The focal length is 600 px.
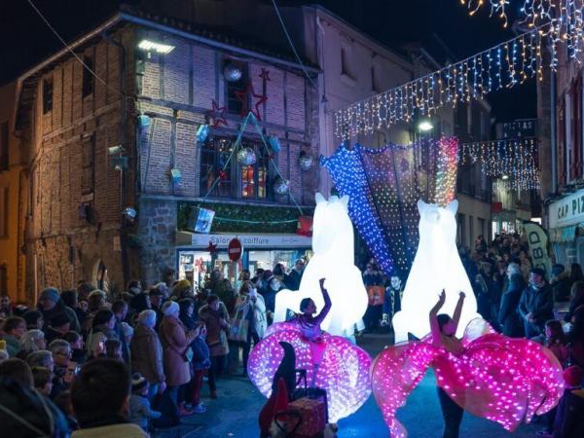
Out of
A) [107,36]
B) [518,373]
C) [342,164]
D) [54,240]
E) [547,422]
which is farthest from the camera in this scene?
[54,240]

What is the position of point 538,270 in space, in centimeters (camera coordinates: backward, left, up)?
(-860, -357, -74)

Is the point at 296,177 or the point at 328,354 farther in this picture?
the point at 296,177

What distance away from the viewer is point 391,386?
6.30 metres

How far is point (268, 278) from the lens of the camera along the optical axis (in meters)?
13.5

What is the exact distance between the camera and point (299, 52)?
69.2ft

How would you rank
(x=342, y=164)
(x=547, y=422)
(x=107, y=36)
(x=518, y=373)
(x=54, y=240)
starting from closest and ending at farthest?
(x=518, y=373), (x=547, y=422), (x=342, y=164), (x=107, y=36), (x=54, y=240)

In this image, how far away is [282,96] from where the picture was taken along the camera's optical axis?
784 inches

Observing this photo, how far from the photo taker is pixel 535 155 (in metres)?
27.9

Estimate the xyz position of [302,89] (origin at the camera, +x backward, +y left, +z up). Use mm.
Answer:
(-20576, -353, 4449)

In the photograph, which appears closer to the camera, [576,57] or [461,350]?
[461,350]

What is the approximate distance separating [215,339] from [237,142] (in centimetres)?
960

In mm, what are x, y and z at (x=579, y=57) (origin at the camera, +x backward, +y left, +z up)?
(-13313, -6449, 3612)

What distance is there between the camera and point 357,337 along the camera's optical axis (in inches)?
554

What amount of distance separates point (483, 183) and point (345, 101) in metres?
19.1

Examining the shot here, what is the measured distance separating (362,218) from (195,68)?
780 centimetres

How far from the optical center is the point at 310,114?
818 inches

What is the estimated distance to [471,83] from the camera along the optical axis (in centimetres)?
3189

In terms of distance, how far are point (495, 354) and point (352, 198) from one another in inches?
265

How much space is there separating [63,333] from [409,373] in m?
3.80

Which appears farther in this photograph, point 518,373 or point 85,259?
point 85,259

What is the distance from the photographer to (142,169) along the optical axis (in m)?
16.2

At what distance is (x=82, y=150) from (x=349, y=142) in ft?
31.4
